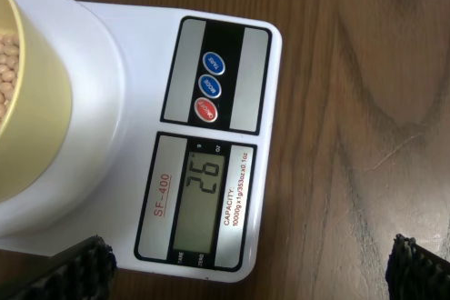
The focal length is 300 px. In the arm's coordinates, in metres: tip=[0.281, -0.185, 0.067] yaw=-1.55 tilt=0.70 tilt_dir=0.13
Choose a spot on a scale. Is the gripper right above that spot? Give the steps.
Scale: at (151, 184)
Spot straight below the gripper: (263, 244)
Offset right in the image ≈ -0.058 m
Offset up in the image ≈ 0.031 m
Image right, in the arm's axes = (cos(yaw), sin(yaw)) = (cos(-1.55), sin(-1.55)) = (0.021, -1.000)
Image up, in the arm's axes = (-sin(yaw), cos(yaw)) = (1.000, 0.021)
Move = offset right * image right + offset up * image up = -0.058 * (0.021, -1.000) + 0.031 * (1.000, 0.021) = (0.030, 0.059) m
Target = tip + move = (0.281, -0.185) + (0.030, 0.059) = (0.311, -0.126) m
Length of the move = sqrt(0.030^2 + 0.059^2) = 0.066 m
Lined up (within 0.02 m)? 0.066 >= 0.02, so no
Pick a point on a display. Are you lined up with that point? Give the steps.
Display: at (205, 164)
Spot straight below the gripper: (263, 244)
Offset right in the image ≈ -0.030 m
Offset up in the image ≈ 0.043 m
Image right, in the arm's axes = (cos(yaw), sin(yaw)) = (cos(-1.55), sin(-1.55)) = (0.021, -1.000)
Image up, in the arm's axes = (-sin(yaw), cos(yaw)) = (1.000, 0.021)
Move = offset right * image right + offset up * image up = -0.030 * (0.021, -1.000) + 0.043 * (1.000, 0.021) = (0.042, 0.031) m
Target = tip + move = (0.281, -0.185) + (0.042, 0.031) = (0.323, -0.154) m
Length of the move = sqrt(0.042^2 + 0.031^2) = 0.052 m
Lined up (within 0.02 m)? 0.052 >= 0.02, so no
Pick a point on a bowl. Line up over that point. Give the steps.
Bowl: at (17, 157)
Spot straight below the gripper: (263, 244)
Offset right in the image ≈ -0.091 m
Offset up in the image ≈ 0.034 m
Image right, in the arm's axes = (cos(yaw), sin(yaw)) = (cos(-1.55), sin(-1.55)) = (0.021, -1.000)
Image up, in the arm's axes = (-sin(yaw), cos(yaw)) = (1.000, 0.021)
Move = offset right * image right + offset up * image up = -0.091 * (0.021, -1.000) + 0.034 * (1.000, 0.021) = (0.032, 0.092) m
Target = tip + move = (0.281, -0.185) + (0.032, 0.092) = (0.313, -0.093) m
Length of the move = sqrt(0.032^2 + 0.092^2) = 0.097 m
Lined up before moving (within 0.02 m)? 0.097 >= 0.02, so no
